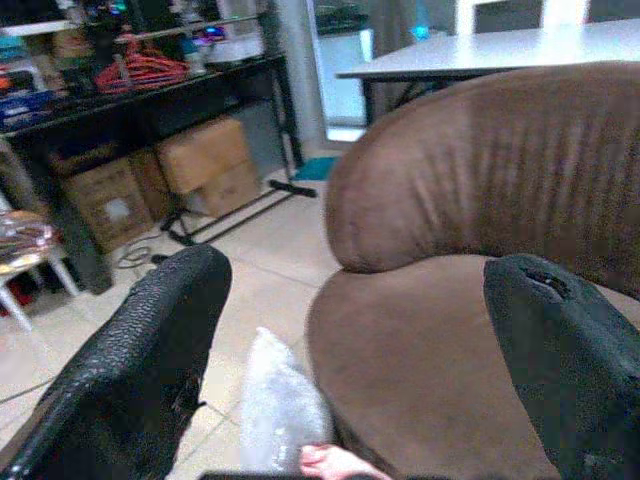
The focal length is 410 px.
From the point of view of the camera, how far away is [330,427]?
2.006 feet

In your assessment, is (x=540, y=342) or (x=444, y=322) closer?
(x=540, y=342)

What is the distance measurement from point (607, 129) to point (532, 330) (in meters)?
0.77

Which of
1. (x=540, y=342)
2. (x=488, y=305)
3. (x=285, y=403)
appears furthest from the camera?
(x=285, y=403)

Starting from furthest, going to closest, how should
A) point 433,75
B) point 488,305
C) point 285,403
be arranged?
point 433,75 → point 285,403 → point 488,305

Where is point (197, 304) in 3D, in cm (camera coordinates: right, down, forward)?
(-2.5, 1.3, 8.0)

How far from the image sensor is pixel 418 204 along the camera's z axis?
32.63 inches

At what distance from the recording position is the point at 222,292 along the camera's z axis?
0.322ft

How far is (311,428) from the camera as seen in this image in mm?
585

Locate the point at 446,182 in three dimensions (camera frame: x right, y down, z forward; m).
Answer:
(0.251, -0.118, 0.822)

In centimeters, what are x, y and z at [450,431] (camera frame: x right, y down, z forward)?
(16.7, 24.9, 52.7)

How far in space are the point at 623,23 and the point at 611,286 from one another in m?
0.85

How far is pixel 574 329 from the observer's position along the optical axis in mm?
68

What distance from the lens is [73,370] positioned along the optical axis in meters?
0.06

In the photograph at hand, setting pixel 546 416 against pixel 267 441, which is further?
pixel 267 441

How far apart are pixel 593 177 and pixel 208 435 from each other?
3.276 feet

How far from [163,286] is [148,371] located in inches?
0.64

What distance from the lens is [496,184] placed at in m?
0.79

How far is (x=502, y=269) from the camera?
96 mm

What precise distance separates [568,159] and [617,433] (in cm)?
78.0

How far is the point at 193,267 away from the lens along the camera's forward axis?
3.30 inches
